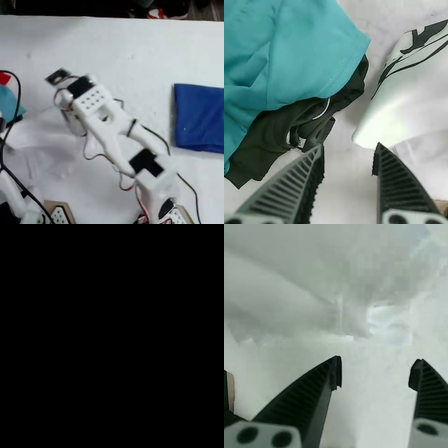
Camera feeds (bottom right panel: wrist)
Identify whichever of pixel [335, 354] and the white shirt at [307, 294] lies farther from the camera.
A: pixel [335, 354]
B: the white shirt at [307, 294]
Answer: A
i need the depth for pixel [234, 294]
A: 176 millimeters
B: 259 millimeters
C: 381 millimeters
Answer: A
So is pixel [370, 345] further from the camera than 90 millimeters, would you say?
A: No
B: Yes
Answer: B
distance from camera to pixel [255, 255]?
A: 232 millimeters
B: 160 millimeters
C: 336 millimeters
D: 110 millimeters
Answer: B
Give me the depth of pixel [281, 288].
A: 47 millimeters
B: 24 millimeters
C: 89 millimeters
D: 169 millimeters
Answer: D
